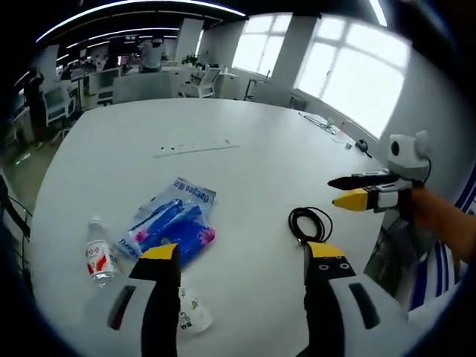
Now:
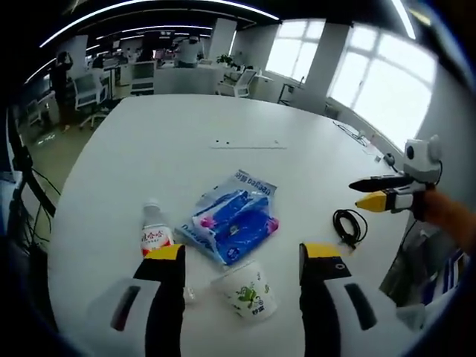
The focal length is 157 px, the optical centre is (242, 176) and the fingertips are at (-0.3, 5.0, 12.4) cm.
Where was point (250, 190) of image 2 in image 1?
[185, 198]
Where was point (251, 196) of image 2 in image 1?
[184, 206]
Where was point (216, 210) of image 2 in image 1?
[151, 222]
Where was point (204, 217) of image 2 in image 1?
[138, 231]
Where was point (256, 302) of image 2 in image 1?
[183, 318]
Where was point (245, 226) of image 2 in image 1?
[178, 238]
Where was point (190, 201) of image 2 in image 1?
[129, 214]
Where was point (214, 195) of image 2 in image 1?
[151, 206]
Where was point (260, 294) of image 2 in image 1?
[186, 311]
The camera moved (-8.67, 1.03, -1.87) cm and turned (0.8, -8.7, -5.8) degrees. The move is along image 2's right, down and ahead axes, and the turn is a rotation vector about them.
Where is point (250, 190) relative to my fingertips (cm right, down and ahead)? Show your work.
Same point in image 1: (185, 198)
Lens distortion: small
Without the rotation = (185, 198) rotated by (-0.8, 8.7, 5.8) degrees = (209, 195)
Shift in x = 209 - 250 = -41 px
Pixels from centre = 209 - 242 = -33 px
Depth = (focal length × move right - pixels from centre × move ahead) / shift = (157 × (-8.67) - (-33) × (-1.87)) / (-41) = (-1361.19 - 61.71) / (-41) = -1422.9 / (-41) = 34.7 cm
Right of the camera ≈ 1.8 cm
Down from the camera ≈ 2.9 cm
Offset = (right, down, depth) - fingertips = (1.8, 2.9, 34.7) - (-0.3, 5.0, 12.4) = (2.1, -2.1, 22.3) cm
Would the fingertips close on that exact spot? no
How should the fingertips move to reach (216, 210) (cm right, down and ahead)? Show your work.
Same point in image 1: (151, 222)
Lens distortion: too large to triangulate
Depth ≈ 27.9 cm
Right of the camera = (x - centre x) × depth / focal length = (216 - 242) × 27.9 / 157 = -4.6 cm
Down from the camera = (y - centre y) × depth / focal length = (210 - 176) × 27.9 / 157 = 6.0 cm
Offset = (right, down, depth) - fingertips = (-4.6, 6.0, 27.9) - (-0.3, 5.0, 12.4) = (-4.3, 1.0, 15.5) cm
Would the fingertips close on that exact spot? no
